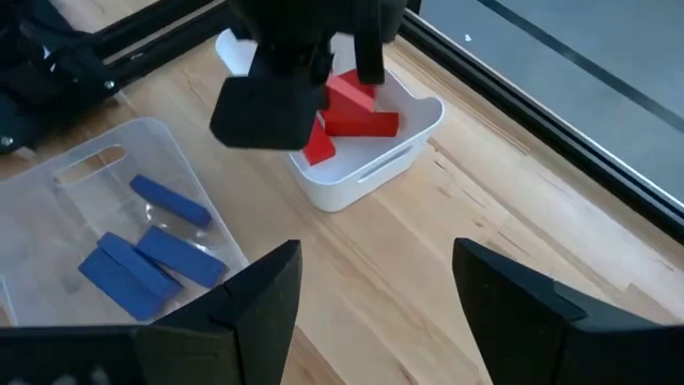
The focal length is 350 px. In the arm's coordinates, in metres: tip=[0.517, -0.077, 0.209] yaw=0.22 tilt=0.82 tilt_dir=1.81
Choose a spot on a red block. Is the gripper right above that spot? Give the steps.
Red block: pixel (319, 150)
Going straight down, the gripper lands at: (364, 324)
Offset right in the picture: about -0.045 m
Offset up in the picture: about 0.166 m
Picture right, in the arm's axes = (cos(yaw), sin(yaw)) = (cos(0.22), sin(0.22)) = (0.976, 0.218)
Picture up, in the arm's axes = (-sin(yaw), cos(yaw)) = (-0.218, 0.976)
Move = offset right * picture right + offset up * picture up = -0.045 * (0.976, 0.218) + 0.166 * (-0.218, 0.976) = (-0.080, 0.152) m
Goal = tip + move = (0.517, -0.077) + (-0.080, 0.152) = (0.437, 0.075) m
Length of the move = sqrt((-0.080)^2 + 0.152^2) = 0.172 m
Lined up (within 0.02 m)? 0.172 >= 0.02, so no
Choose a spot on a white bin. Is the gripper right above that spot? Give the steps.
White bin: pixel (355, 176)
Going straight down, the gripper lands at: (364, 324)
Offset right in the picture: about -0.008 m
Offset up in the picture: about 0.104 m
Picture right, in the arm's axes = (cos(yaw), sin(yaw)) = (cos(0.22), sin(0.22)) = (0.976, 0.218)
Picture up, in the arm's axes = (-sin(yaw), cos(yaw)) = (-0.218, 0.976)
Move = offset right * picture right + offset up * picture up = -0.008 * (0.976, 0.218) + 0.104 * (-0.218, 0.976) = (-0.030, 0.100) m
Goal = tip + move = (0.517, -0.077) + (-0.030, 0.100) = (0.487, 0.023) m
Length of the move = sqrt((-0.030)^2 + 0.100^2) = 0.104 m
Lined up (within 0.02 m)? 0.104 >= 0.02, so no
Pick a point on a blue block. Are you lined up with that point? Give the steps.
Blue block: pixel (153, 191)
Going straight down, the gripper lands at: (364, 324)
Offset right in the picture: about -0.194 m
Offset up in the picture: about 0.110 m
Picture right, in the arm's axes = (cos(yaw), sin(yaw)) = (cos(0.22), sin(0.22)) = (0.976, 0.218)
Picture up, in the arm's axes = (-sin(yaw), cos(yaw)) = (-0.218, 0.976)
Move = offset right * picture right + offset up * picture up = -0.194 * (0.976, 0.218) + 0.110 * (-0.218, 0.976) = (-0.213, 0.065) m
Goal = tip + move = (0.517, -0.077) + (-0.213, 0.065) = (0.304, -0.012) m
Length of the move = sqrt((-0.213)^2 + 0.065^2) = 0.223 m
Lined up (within 0.02 m)? 0.223 >= 0.02, so no
